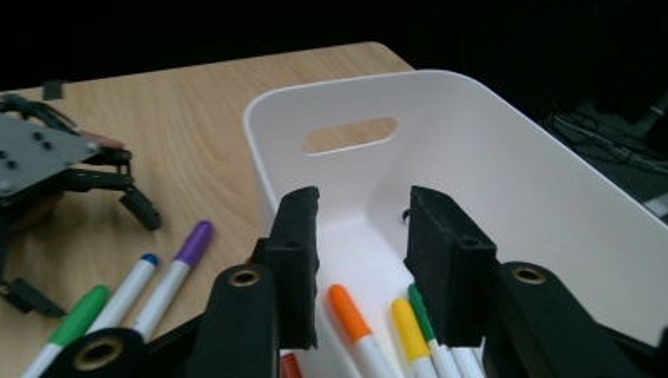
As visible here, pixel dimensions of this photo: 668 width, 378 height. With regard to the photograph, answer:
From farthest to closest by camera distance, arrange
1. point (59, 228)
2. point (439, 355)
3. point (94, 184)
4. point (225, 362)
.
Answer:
point (59, 228) → point (94, 184) → point (439, 355) → point (225, 362)

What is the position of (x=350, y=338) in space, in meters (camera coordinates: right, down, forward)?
(0.012, 0.108, 0.261)

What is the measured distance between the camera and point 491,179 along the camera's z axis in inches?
11.08

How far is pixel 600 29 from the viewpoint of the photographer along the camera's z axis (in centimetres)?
141.7

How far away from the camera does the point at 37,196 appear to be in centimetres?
26.2

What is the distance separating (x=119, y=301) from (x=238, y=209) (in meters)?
0.126

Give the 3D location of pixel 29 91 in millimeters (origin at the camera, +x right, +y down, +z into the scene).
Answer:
(-378, -122, 448)

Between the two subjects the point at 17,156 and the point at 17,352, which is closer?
the point at 17,156

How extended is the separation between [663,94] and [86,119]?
2237 mm

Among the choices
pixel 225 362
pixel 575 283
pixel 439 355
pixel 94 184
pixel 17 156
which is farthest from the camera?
pixel 94 184

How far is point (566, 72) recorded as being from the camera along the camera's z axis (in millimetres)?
1523

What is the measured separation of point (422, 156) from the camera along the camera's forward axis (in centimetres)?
32.4

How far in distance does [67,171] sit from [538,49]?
1.556 metres

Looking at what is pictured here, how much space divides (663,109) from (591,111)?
27.9cm

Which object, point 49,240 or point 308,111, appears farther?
point 49,240

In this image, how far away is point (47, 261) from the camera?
294mm

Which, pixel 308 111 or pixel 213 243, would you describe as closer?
pixel 308 111

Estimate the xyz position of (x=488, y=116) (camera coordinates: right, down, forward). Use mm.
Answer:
(114, -54, 269)

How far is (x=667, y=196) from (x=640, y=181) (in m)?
0.115

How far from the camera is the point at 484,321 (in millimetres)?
76

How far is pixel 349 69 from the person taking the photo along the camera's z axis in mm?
569

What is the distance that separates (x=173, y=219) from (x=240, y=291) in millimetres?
303

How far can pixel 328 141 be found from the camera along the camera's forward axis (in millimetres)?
440
